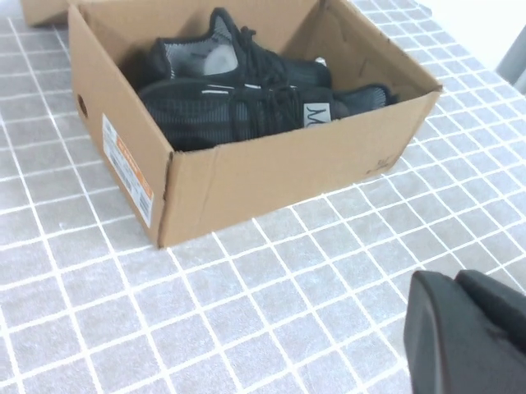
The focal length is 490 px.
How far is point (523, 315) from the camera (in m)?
0.087
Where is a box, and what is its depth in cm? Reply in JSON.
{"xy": [185, 196], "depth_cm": 39.3}
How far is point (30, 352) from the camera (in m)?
0.357
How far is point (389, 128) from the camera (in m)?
0.491
